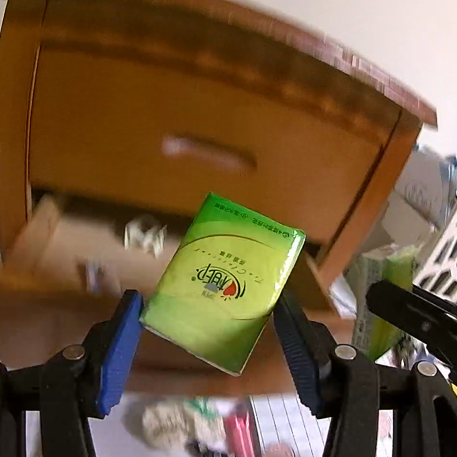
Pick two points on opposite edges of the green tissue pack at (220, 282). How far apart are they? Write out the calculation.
True span ≈ 6.4 cm
Edges: (186, 352), (256, 212)
Span in the image = √((256 − 186)² + (352 − 212)²) = 157 px
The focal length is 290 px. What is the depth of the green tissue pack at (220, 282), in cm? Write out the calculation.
Distance from the camera = focal length × true span / span in the image = 290 × 6.4 / 157 = 11.8 cm
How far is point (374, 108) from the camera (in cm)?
26.3
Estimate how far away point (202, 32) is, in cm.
21.2
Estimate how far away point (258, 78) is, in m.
0.242
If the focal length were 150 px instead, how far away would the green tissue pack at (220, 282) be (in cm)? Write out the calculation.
Distance from the camera = focal length × true span / span in the image = 150 × 6.4 / 157 = 6.1 cm
